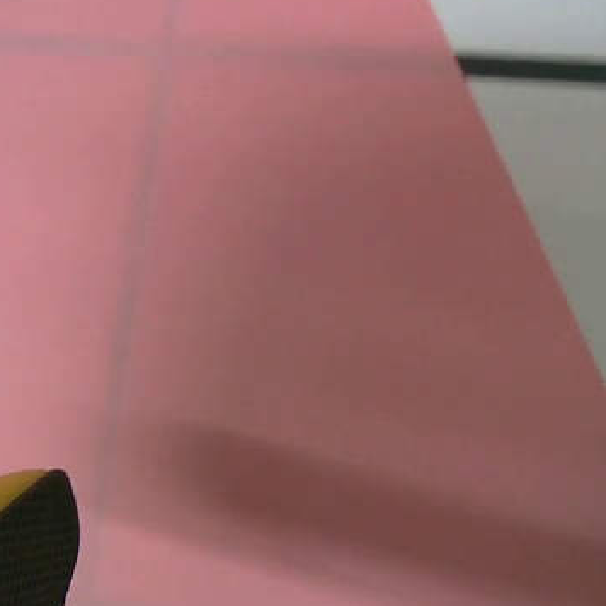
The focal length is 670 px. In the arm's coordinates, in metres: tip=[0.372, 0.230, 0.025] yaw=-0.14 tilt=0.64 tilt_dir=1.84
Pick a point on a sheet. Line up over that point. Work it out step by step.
Sheet: pixel (232, 266)
Spot straight below the gripper: (387, 481)
Offset right in the image: about -0.026 m
Offset up in the image: about 0.036 m
Image right, in the arm's axes = (cos(yaw), sin(yaw)) = (cos(-0.14), sin(-0.14)) = (0.990, -0.140)
Image up, in the arm's axes = (-sin(yaw), cos(yaw)) = (0.140, 0.990)
Move = offset right * image right + offset up * image up = -0.026 * (0.990, -0.140) + 0.036 * (0.140, 0.990) = (-0.021, 0.039) m
Goal = tip + move = (0.372, 0.230) + (-0.021, 0.039) = (0.351, 0.269) m
Length of the move = sqrt((-0.021)^2 + 0.039^2) = 0.044 m
Lined up before moving (within 0.02 m)? 0.044 >= 0.02, so no
